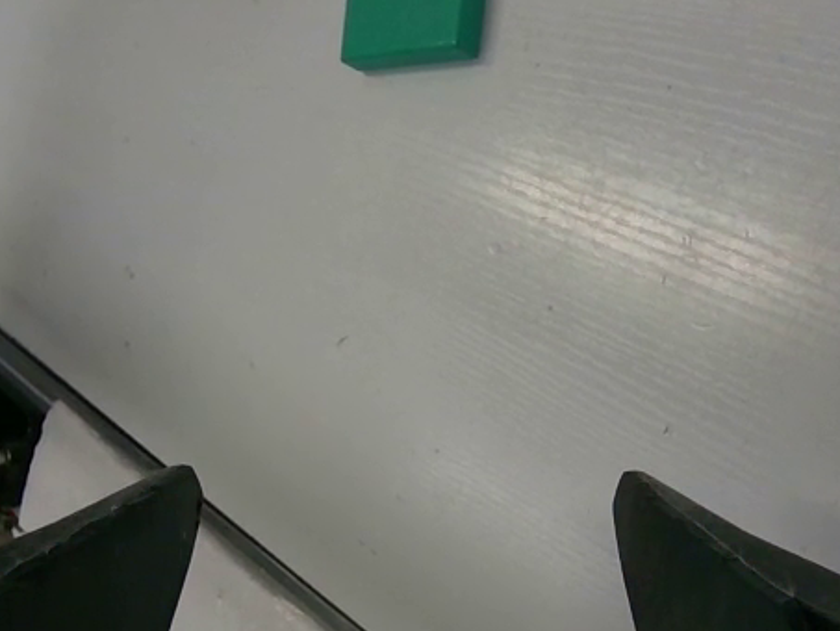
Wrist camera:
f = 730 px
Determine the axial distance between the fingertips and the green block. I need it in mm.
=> Approximately 207 mm
